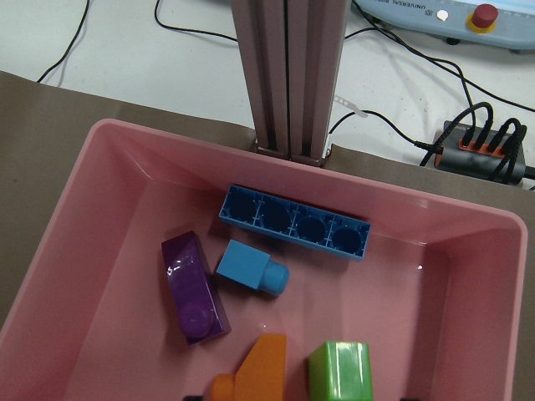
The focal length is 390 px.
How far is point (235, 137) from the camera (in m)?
0.40
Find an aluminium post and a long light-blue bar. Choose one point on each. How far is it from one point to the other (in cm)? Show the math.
Aluminium post: pixel (288, 75), depth ≈ 25.2 cm
Long light-blue bar: pixel (295, 234), depth ≈ 33.5 cm
Offset in the image plane ≈ 11.2 cm
Depth offset = 33.5 − 25.2 = 8.3 cm
Distance = √(offset in the image plane² + depth offset²) = √(11.2² + 8.3²) = 13.9 cm
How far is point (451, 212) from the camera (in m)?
0.28
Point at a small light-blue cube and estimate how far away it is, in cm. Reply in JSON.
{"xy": [251, 267], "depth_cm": 32.5}
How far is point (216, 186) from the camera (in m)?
0.37
